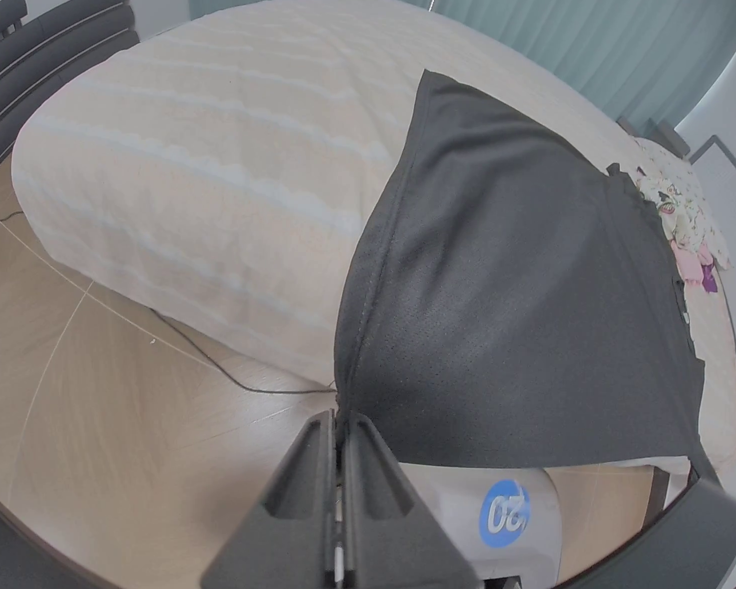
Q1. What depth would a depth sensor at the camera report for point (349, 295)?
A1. 0.141 m

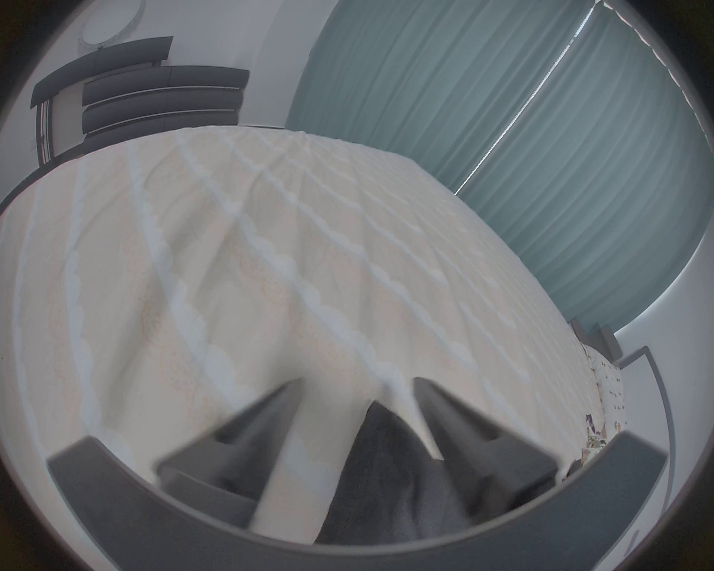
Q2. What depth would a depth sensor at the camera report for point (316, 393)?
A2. 0.100 m

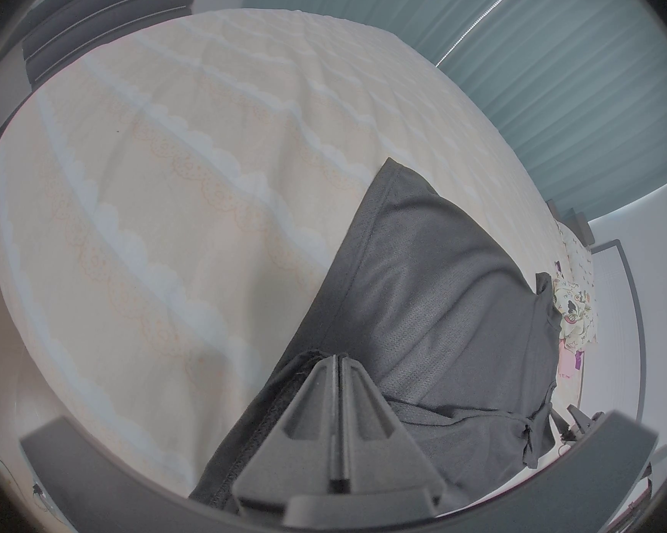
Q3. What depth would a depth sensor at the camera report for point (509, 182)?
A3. 0.396 m

